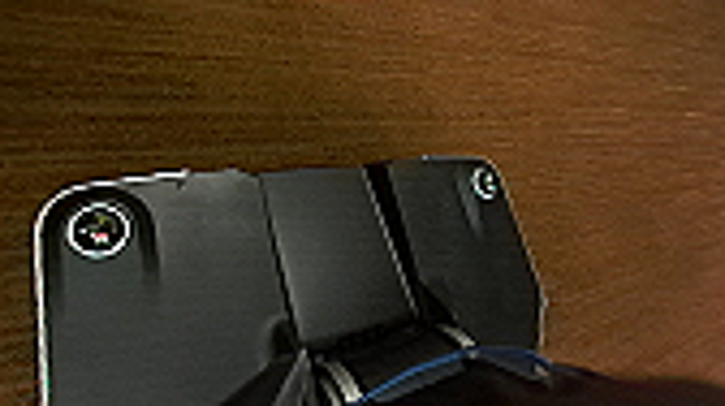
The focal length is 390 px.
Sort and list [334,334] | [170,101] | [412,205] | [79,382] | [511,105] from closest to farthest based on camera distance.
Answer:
[79,382]
[334,334]
[412,205]
[170,101]
[511,105]

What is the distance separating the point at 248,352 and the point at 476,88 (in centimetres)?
86.6

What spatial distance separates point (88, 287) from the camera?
399mm

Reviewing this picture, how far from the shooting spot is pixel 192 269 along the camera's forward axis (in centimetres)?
44.3

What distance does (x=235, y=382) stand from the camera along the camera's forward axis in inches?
16.80

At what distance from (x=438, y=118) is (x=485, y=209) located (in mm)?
396

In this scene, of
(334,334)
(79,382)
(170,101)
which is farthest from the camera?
(170,101)

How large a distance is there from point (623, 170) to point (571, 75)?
0.329 metres

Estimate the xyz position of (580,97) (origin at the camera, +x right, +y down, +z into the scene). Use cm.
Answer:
(64.9, -31.6, 116.5)

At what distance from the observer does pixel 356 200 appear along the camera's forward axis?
0.601 m

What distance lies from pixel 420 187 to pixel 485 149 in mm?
416

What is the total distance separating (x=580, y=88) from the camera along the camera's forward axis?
1172 mm

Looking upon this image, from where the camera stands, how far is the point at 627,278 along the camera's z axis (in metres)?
1.113

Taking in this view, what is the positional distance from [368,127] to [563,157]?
0.580 meters

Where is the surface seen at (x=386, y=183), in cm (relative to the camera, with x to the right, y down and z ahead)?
(3.6, -3.0, 59.4)

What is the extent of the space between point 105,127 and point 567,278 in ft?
3.699

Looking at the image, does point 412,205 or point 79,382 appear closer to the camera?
point 79,382

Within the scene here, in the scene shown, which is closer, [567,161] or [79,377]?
[79,377]

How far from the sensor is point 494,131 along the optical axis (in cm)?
101.6

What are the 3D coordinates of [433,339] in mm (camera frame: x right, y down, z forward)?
(83, 158, 455)

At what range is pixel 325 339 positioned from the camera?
49.9 centimetres

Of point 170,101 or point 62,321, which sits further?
point 170,101

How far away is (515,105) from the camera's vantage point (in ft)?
3.487
